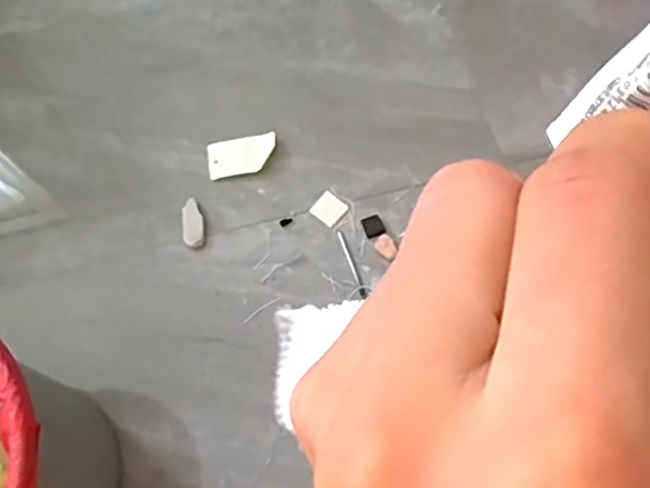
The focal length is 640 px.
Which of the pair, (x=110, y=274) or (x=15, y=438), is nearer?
(x=15, y=438)

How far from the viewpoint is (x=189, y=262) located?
2.447ft

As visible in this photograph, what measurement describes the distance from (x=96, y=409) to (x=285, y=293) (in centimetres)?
23.6

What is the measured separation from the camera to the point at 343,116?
80.0cm

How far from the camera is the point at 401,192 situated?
772 mm

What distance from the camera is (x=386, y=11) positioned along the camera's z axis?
0.859m

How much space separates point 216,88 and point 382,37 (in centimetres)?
23.0

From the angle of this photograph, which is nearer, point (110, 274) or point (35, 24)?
point (110, 274)

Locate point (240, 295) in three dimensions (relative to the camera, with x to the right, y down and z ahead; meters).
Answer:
(-0.097, 0.059, 0.726)

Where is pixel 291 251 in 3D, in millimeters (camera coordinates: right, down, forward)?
(-40, 9, 750)

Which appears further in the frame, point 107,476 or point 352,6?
point 352,6

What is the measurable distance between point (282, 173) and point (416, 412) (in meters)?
0.717

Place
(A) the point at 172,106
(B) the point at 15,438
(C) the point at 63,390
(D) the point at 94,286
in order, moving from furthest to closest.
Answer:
(A) the point at 172,106, (D) the point at 94,286, (C) the point at 63,390, (B) the point at 15,438

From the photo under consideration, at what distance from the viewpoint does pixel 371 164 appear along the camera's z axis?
0.783m

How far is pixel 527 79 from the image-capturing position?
85.8cm

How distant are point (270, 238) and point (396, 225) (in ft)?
0.493

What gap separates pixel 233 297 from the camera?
0.728 m

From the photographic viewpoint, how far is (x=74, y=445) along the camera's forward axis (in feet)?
2.147

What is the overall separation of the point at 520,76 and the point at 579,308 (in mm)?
850

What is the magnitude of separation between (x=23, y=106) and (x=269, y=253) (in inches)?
15.35

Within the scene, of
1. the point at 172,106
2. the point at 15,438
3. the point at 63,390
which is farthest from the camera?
the point at 172,106

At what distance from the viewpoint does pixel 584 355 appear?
0.071 meters

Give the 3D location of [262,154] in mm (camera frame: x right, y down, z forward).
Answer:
(-77, -110, 785)
